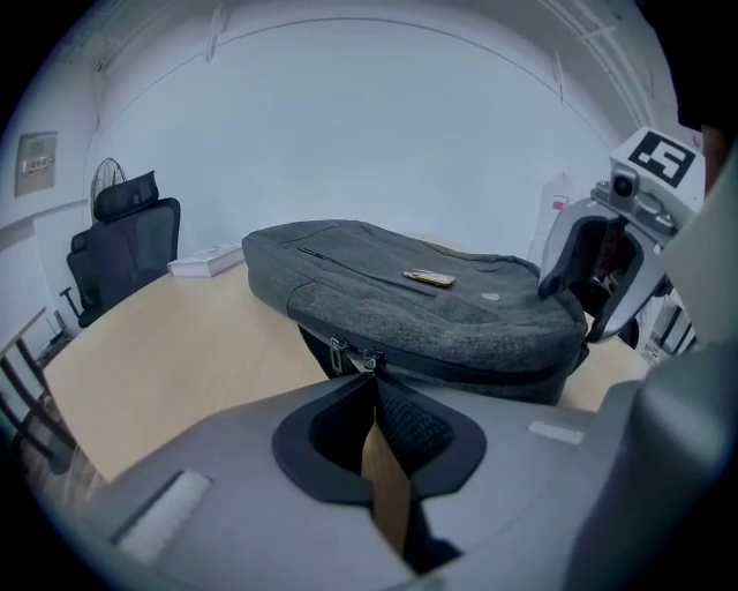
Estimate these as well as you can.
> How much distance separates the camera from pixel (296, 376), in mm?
126 millimetres
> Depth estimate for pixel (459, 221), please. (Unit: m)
0.917 metres
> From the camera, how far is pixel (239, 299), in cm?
22.7 centimetres
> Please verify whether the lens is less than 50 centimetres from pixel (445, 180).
No
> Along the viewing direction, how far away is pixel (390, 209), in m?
0.868 metres
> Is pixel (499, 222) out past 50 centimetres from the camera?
Yes
